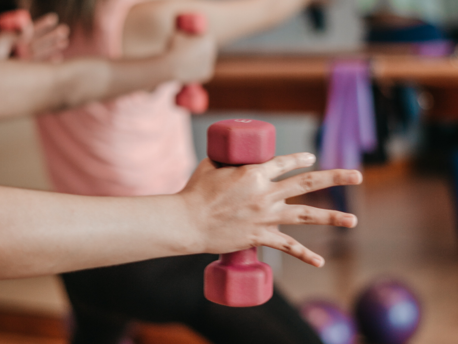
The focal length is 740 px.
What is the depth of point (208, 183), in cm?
67.4
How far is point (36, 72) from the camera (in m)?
0.971
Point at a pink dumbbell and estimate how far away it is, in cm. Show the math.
Position in the image: (239, 264)
Edges: (237, 305), (240, 119)
Span in the image = √((240 - 237)² + (305 - 119)²) = 186 px
Real span ≈ 17.5 cm
Depth = focal length × real span / span in the image = 740 × 17.5 / 186 = 69.6 cm
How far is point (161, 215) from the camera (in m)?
0.663
